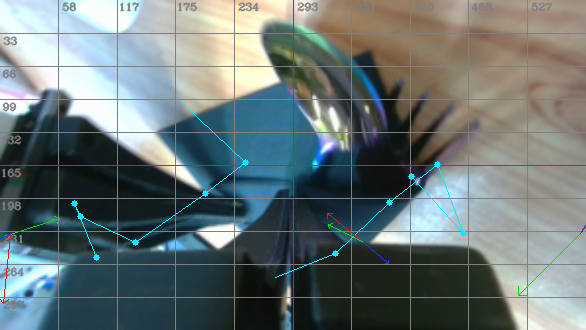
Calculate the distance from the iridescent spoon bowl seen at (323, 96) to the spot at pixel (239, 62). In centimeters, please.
It's about 4.1cm.

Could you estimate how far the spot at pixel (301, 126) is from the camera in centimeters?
Its depth is about 11.9cm.

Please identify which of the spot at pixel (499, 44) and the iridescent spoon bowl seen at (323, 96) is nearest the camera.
The spot at pixel (499, 44) is the nearer one.

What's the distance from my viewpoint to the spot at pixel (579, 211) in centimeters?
Approximately 7.5cm.

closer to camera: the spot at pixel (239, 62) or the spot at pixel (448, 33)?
Should be the spot at pixel (448, 33).

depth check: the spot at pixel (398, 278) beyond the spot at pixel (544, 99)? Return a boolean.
False

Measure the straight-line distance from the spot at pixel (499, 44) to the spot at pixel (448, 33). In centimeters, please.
Looks like 1.0cm.

